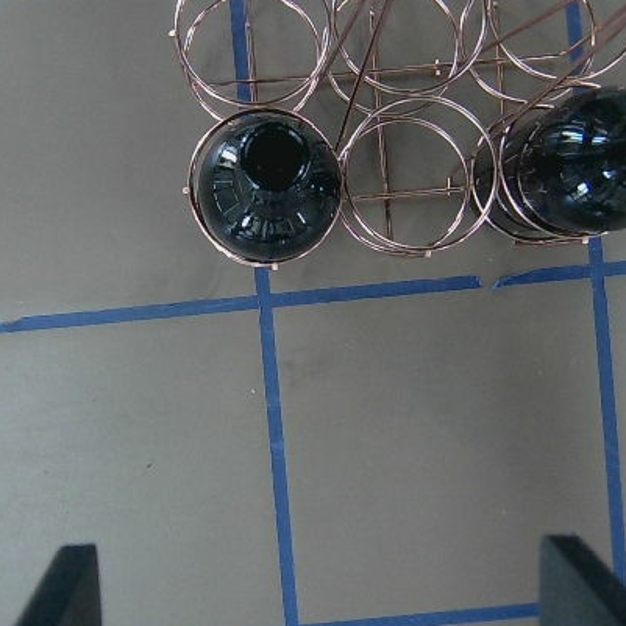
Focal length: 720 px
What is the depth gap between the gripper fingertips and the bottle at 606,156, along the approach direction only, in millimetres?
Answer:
183 millimetres
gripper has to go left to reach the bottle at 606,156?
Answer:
no
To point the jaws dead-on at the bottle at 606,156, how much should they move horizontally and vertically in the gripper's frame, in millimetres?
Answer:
147 millimetres right and 103 millimetres up
